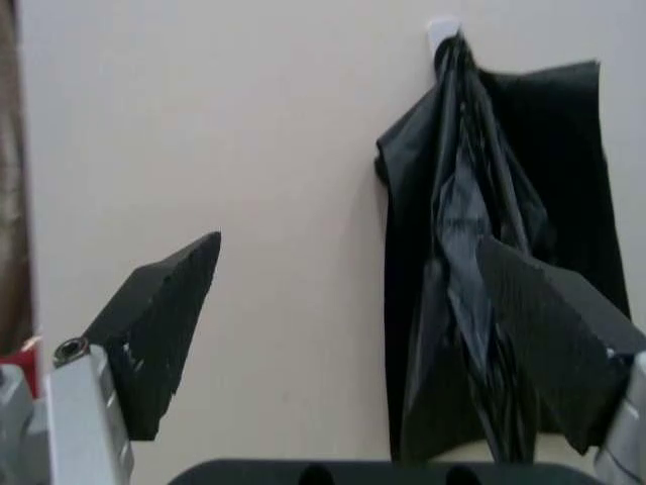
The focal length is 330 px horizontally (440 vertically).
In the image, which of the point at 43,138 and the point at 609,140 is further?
the point at 609,140

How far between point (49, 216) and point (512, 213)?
1.798 ft

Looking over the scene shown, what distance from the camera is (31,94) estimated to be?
390 mm

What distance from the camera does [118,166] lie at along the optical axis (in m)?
0.401

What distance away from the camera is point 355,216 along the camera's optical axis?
439 mm

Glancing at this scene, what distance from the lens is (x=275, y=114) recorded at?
1.432 feet

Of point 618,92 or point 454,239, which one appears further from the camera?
point 618,92

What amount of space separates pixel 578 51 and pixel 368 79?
0.340 meters

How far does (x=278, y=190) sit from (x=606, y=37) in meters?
0.546

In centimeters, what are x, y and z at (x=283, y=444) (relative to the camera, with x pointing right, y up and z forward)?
(-4.8, -18.2, 40.0)

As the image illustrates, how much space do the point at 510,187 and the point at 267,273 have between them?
0.306 meters

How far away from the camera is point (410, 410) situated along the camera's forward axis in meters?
0.368

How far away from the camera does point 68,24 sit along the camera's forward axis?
0.404 meters

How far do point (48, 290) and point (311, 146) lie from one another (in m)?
0.340

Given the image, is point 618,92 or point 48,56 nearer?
point 48,56

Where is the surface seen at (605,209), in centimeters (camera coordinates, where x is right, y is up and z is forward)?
(34.1, 3.3, 39.5)

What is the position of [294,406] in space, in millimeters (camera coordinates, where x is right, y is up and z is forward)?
(-35, -149, 406)

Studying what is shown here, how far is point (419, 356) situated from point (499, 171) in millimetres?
195

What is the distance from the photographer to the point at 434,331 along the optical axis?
0.368 metres

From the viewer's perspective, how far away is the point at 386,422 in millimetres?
419

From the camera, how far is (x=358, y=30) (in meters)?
0.464
